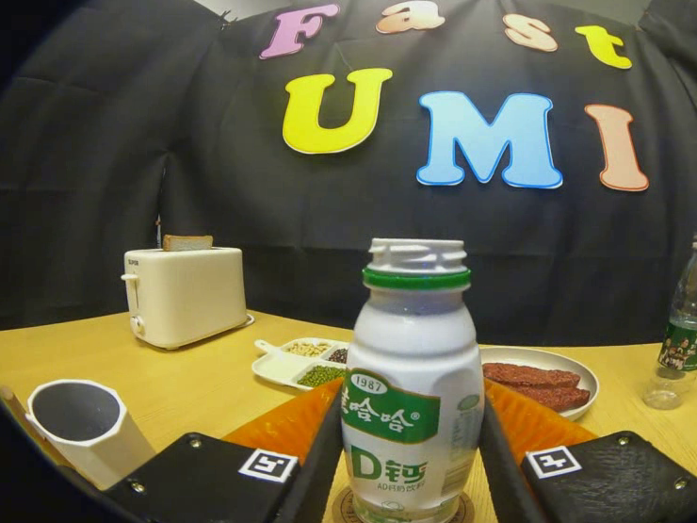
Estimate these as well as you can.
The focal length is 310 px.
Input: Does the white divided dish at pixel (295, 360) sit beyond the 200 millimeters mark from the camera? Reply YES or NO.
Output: YES
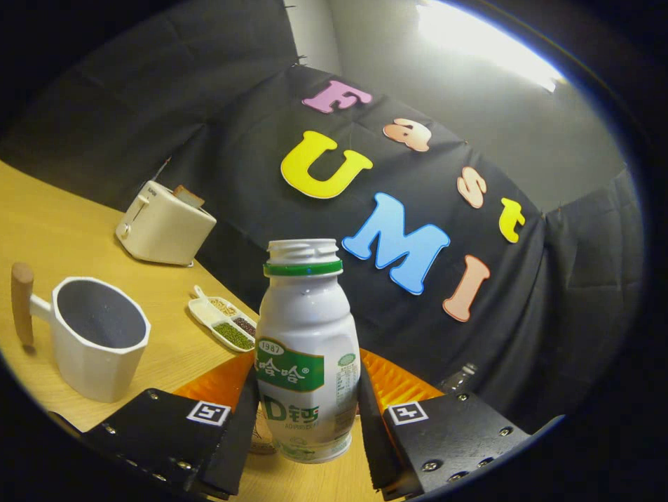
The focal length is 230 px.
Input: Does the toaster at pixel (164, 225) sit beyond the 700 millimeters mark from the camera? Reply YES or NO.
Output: NO
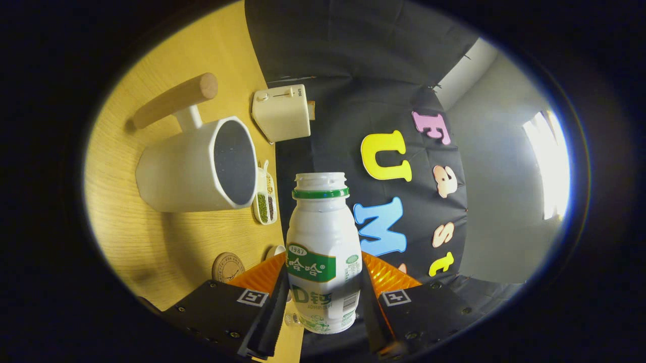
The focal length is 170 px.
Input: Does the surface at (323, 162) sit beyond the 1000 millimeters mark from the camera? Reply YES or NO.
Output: NO
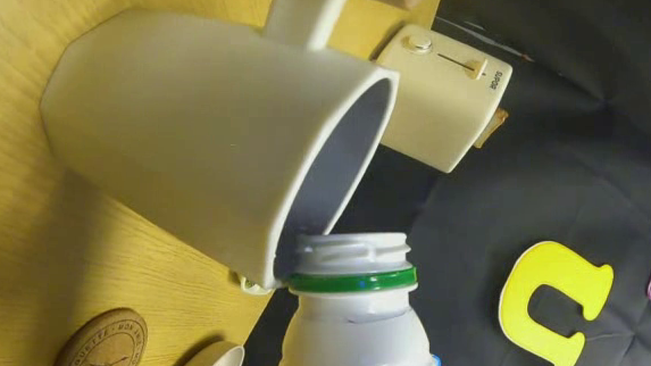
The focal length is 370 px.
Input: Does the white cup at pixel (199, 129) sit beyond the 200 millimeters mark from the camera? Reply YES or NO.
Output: NO
